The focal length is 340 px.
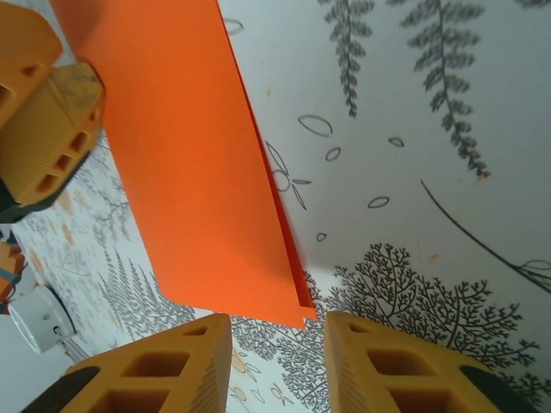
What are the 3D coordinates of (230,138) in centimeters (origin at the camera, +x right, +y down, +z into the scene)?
(-1.4, -2.0, 10.3)

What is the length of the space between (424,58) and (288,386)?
5.00 inches

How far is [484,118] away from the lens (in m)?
0.058

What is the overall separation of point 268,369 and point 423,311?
8.5 cm

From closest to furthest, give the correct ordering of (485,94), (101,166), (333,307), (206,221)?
(485,94) → (333,307) → (206,221) → (101,166)

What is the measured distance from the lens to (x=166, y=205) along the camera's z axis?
0.467 ft

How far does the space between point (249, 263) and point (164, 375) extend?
5.1cm

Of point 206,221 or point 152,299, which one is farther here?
point 152,299

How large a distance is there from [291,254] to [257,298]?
0.031 meters

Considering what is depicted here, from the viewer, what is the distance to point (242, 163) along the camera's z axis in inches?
4.08

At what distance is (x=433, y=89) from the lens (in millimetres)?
62

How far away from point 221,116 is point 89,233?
190mm

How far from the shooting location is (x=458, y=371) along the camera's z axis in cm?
6.3

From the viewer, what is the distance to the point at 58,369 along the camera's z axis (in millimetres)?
640

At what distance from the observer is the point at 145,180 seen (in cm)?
14.5

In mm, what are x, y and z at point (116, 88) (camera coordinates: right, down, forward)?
(-65, -48, 137)

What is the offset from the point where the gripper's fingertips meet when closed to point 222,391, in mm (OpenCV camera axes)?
(-14, 11, -12)

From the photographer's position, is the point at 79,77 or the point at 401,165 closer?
the point at 401,165

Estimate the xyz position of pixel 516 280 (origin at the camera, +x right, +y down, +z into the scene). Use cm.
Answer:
(4.6, 1.4, 6.4)

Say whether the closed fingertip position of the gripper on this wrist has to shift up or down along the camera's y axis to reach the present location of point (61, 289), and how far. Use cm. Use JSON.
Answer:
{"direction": "down", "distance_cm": 7.0}

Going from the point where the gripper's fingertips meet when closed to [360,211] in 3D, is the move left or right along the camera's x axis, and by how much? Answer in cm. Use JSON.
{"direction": "right", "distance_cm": 2.0}

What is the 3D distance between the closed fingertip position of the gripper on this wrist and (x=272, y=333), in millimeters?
39

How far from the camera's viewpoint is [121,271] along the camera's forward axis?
0.739 ft

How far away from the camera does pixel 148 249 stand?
176 mm

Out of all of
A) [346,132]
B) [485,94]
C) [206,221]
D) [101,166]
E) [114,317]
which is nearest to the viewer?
[485,94]

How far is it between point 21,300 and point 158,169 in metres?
0.447

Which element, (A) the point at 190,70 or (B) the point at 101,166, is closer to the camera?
(A) the point at 190,70
